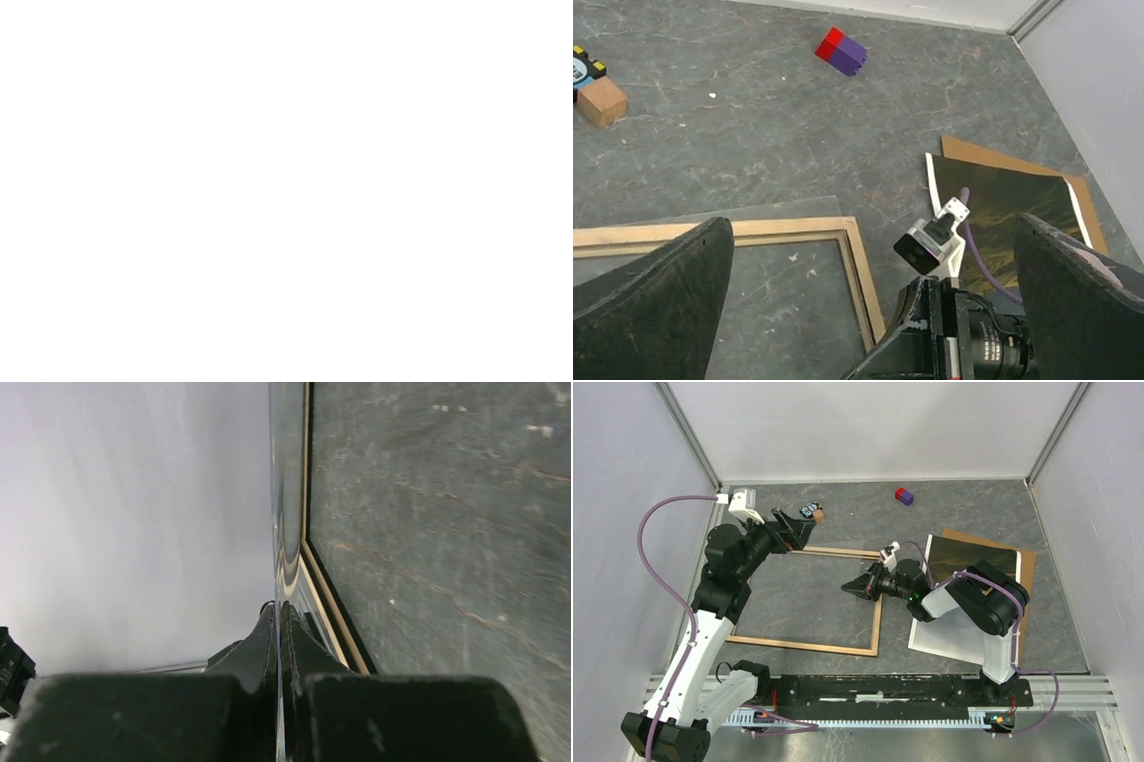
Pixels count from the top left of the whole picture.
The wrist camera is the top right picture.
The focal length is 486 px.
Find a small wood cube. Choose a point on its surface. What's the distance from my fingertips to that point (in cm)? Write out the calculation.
Where the fingertips would meet: at (871, 226), depth: about 14.9 cm
Small wood cube: at (602, 103), depth: about 43.7 cm
Ahead = object depth - fingertip depth = 43.7 - 14.9 = 28.8 cm
Right of the fingertips: about -24.8 cm
Down from the fingertips: about -7.5 cm
Distance = sqrt(ahead^2 + right^2 + down^2) = sqrt(28.8^2 + (-24.8)^2 + (-7.5)^2) = 38.7 cm
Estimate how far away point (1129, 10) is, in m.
0.824
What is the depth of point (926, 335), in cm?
37.1
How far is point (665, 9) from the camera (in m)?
0.562
